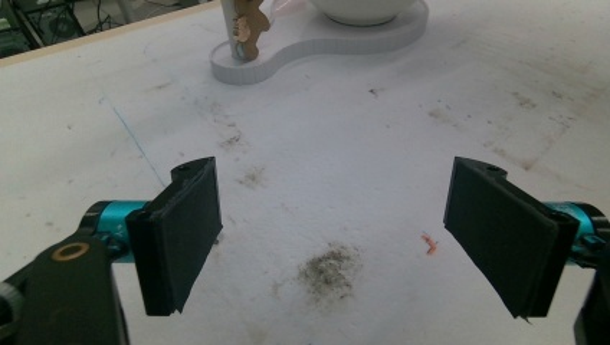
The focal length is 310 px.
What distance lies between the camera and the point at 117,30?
13.46 inches

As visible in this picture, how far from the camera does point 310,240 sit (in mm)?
164

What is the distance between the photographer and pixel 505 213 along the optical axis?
80mm

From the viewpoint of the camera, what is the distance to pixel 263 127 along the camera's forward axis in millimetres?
227

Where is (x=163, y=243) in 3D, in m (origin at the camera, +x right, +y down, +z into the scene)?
(-0.032, 0.016, 0.070)

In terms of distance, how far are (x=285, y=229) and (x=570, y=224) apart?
124mm

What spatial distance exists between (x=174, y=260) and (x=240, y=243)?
0.09 meters

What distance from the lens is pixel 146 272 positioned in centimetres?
7.1

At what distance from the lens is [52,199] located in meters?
0.18

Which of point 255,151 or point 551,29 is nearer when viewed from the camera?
point 255,151

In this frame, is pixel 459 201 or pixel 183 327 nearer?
pixel 459 201

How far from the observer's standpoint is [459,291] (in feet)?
0.47

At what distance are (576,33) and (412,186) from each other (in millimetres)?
307

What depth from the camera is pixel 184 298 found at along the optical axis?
0.08m

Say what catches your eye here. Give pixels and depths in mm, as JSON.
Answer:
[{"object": "stained white table cover", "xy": [360, 144], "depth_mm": 213}]

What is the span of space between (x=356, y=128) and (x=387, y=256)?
0.10 meters

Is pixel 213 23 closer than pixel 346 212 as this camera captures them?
No

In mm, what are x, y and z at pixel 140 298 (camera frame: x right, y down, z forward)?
(-72, 55, 135)
